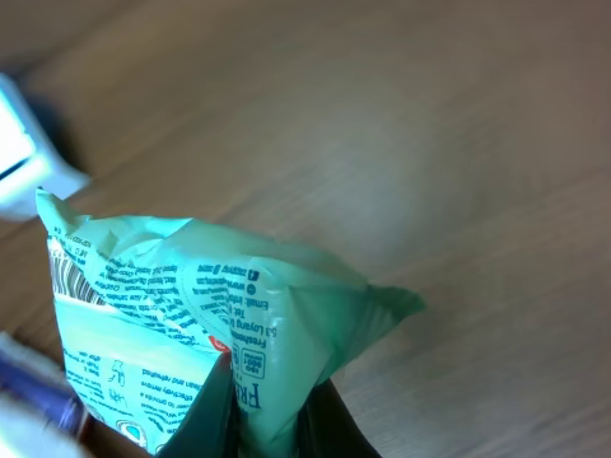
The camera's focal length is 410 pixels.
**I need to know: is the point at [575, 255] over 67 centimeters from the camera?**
no

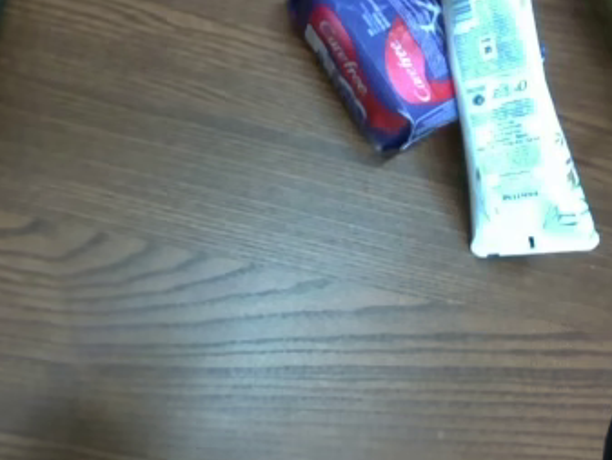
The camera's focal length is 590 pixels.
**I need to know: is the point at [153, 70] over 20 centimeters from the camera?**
yes

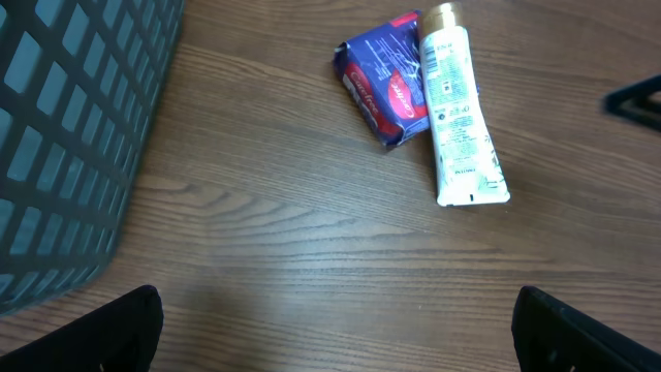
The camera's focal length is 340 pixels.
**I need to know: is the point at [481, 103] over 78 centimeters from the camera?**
no

